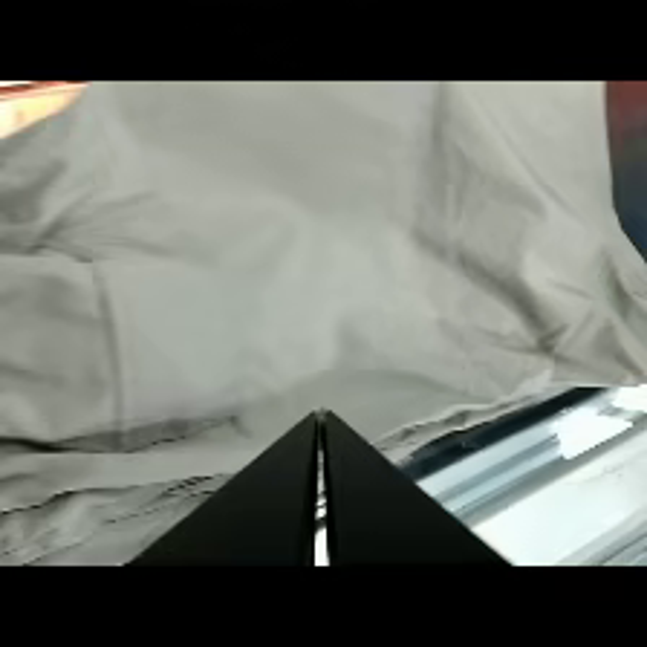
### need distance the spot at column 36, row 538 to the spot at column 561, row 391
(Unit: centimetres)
About 36.4 centimetres apart.

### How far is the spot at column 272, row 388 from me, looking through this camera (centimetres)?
38.9 centimetres from the camera.

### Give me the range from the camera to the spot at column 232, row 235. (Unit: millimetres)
Looks like 372 millimetres.

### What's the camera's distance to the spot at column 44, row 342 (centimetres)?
Approximately 33.0 centimetres.

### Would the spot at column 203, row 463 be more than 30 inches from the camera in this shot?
no

